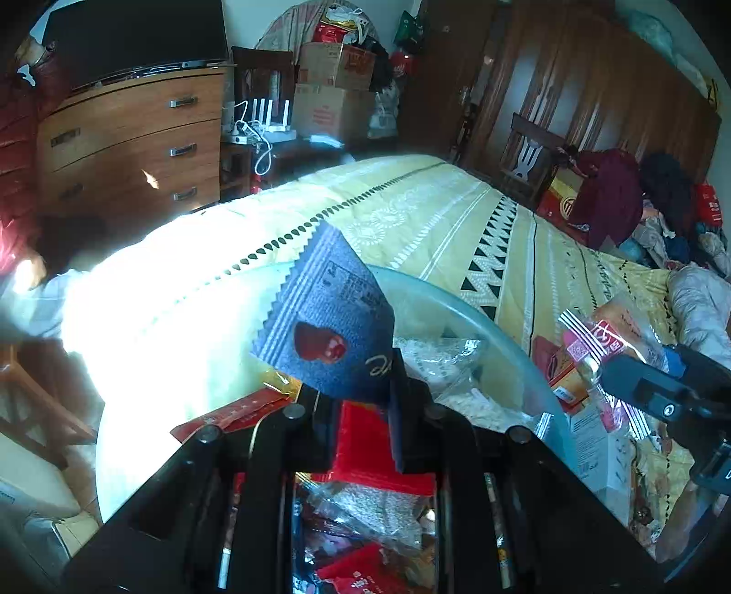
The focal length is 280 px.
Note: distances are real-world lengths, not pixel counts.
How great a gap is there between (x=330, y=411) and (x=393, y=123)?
2111 millimetres

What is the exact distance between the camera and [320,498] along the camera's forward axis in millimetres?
135

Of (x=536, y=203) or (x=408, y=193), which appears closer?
(x=408, y=193)

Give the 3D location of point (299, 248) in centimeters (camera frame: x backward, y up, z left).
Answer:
(-45.0, 6.7, 10.0)

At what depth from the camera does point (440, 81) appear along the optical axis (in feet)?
5.990

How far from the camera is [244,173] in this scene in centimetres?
116.0

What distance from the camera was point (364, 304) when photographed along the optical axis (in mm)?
89

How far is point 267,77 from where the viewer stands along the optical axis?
44.22 inches

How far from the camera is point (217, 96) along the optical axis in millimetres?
723

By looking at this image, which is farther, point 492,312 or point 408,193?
point 408,193

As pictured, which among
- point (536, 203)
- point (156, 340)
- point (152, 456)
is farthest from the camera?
point (536, 203)

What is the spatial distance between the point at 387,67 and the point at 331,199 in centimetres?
163.8

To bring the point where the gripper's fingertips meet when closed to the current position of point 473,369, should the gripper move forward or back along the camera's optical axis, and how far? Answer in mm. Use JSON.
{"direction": "forward", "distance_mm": 93}

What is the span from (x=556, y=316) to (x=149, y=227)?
4.133ft

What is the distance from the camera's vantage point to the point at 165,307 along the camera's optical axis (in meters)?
0.295

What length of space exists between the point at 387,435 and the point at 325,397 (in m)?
0.099

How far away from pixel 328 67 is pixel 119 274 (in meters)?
1.423

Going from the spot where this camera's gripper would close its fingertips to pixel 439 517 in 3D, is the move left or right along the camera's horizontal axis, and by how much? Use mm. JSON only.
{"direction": "right", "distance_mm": 18}

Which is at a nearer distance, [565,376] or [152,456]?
[152,456]

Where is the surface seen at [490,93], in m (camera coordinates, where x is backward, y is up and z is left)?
(-1.466, 1.383, -0.922)

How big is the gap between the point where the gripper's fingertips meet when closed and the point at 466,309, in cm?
16.7

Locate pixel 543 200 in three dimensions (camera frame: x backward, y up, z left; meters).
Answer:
(-1.395, 0.549, -1.125)

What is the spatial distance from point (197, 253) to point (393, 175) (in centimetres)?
63.6

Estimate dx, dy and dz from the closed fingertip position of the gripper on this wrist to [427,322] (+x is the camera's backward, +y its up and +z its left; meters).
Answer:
(-0.138, 0.003, -0.066)

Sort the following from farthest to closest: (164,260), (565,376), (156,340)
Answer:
(164,260) → (565,376) → (156,340)

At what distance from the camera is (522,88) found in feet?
4.298

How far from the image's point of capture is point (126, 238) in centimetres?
70.9
